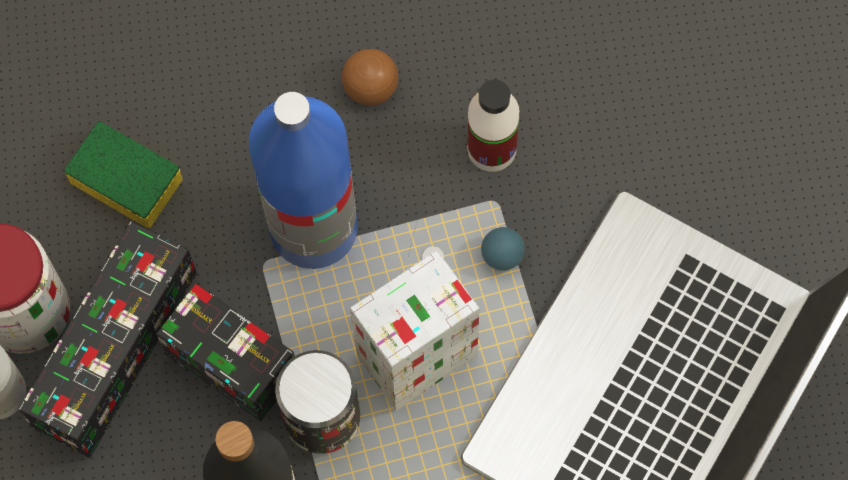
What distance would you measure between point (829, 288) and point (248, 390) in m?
0.55

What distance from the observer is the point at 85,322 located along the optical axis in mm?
2074

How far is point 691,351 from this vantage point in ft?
6.96

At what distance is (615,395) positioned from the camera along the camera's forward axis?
2107 millimetres

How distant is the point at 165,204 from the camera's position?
2.19 m

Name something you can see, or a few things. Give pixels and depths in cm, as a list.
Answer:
- box [109,339]: 206.8 cm

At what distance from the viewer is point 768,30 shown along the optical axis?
7.363 ft

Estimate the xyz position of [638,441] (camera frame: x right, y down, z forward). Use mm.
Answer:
(205, 192, 2093)

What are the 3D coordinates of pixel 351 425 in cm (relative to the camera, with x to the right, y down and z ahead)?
(-6.8, 17.4, 206.3)

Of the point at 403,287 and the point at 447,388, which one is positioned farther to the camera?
the point at 447,388

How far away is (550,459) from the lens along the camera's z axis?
2.09m

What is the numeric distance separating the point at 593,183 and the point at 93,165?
1.630ft

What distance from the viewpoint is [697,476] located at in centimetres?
208.1

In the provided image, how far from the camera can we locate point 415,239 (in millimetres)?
2174

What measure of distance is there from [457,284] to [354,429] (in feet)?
0.65

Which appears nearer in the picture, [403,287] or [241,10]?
[403,287]

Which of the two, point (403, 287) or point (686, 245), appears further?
point (686, 245)

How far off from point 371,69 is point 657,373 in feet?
1.35
